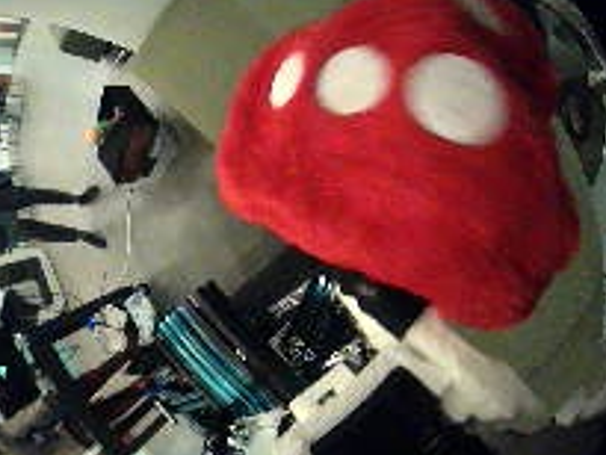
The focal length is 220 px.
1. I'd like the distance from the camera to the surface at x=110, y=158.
Roughly 839 millimetres.
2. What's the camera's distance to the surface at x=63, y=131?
The camera is 1407 millimetres from the surface at x=63, y=131.
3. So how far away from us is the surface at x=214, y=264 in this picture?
Close to 1173 millimetres.
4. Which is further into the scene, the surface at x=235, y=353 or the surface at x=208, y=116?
The surface at x=208, y=116 is the farther one.
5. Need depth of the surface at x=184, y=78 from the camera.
Close to 546 millimetres.
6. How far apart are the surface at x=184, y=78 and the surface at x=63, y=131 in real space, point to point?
I get 2471 millimetres.
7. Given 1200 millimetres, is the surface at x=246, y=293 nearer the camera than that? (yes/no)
yes
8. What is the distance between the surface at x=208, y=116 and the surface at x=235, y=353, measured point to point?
They're about 596 millimetres apart.
